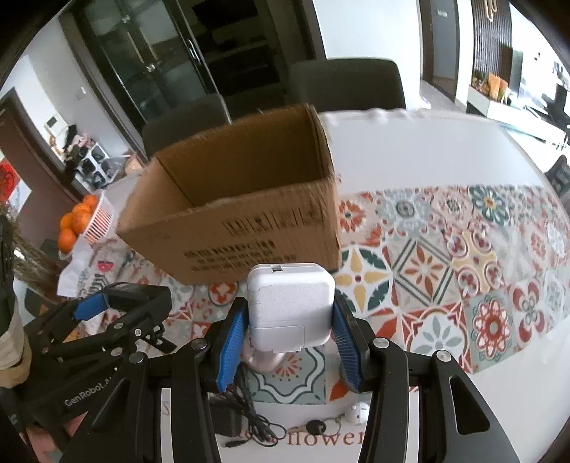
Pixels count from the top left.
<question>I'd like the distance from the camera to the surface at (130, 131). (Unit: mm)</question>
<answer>Close to 1238 mm.</answer>
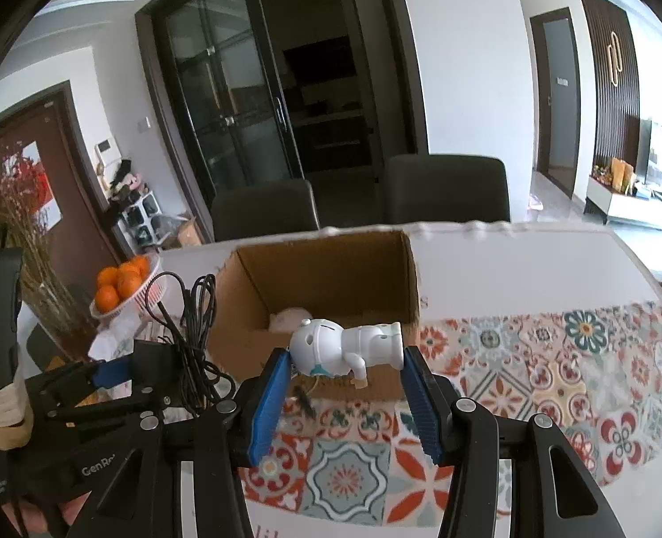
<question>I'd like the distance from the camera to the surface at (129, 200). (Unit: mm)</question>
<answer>Close to 1497 mm.</answer>
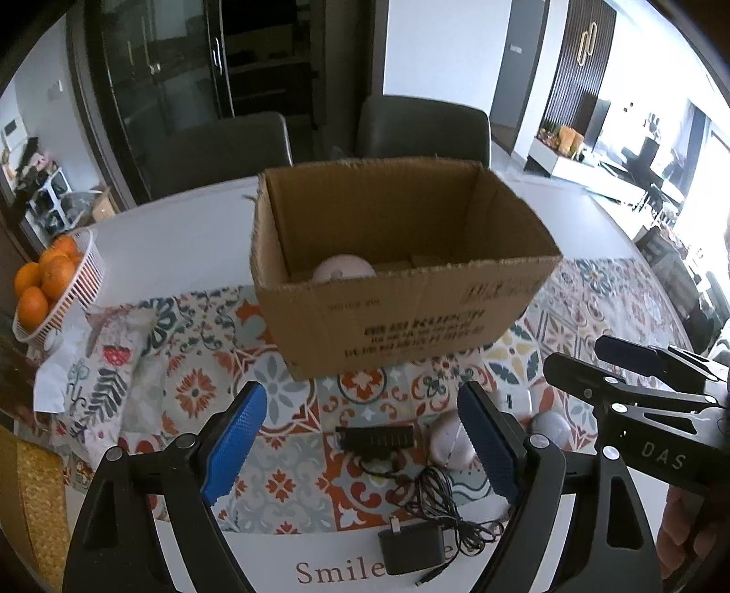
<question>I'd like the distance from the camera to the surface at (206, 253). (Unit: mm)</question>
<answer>Close to 377 mm.</answer>
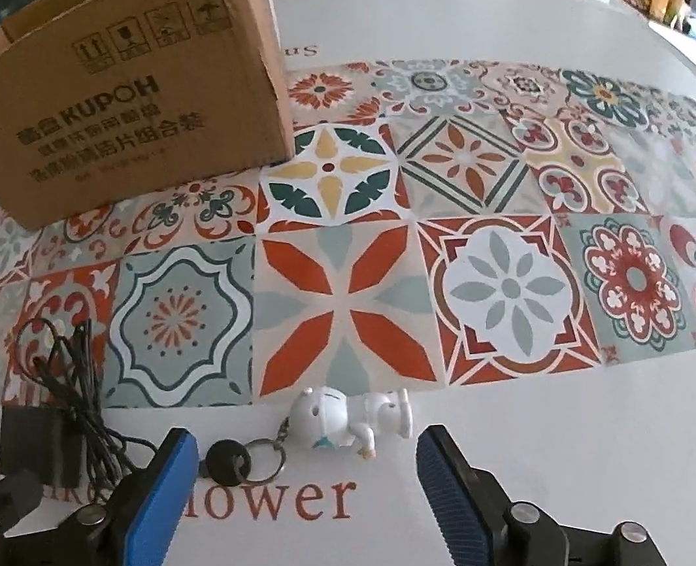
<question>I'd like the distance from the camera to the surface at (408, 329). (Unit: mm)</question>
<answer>Close to 195 mm.</answer>
